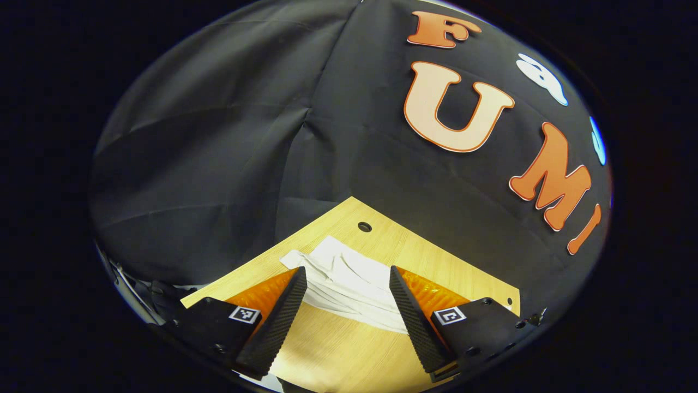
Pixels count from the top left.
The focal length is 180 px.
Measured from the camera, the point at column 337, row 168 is 690 mm away.
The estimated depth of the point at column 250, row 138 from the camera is 492 mm.
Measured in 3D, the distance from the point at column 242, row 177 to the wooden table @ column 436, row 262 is 812 mm.
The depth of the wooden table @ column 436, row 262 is 571 mm.
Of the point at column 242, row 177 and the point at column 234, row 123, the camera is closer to the point at column 234, row 123.
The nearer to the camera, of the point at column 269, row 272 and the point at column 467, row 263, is the point at column 269, row 272.
